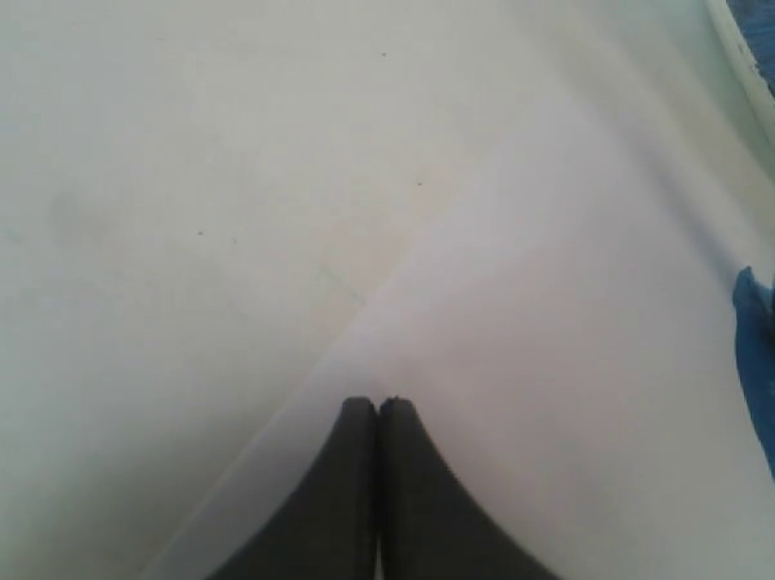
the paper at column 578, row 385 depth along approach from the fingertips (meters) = 0.028
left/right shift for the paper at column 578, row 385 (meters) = right 0.047
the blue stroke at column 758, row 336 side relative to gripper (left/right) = right
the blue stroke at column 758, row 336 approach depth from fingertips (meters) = 0.062
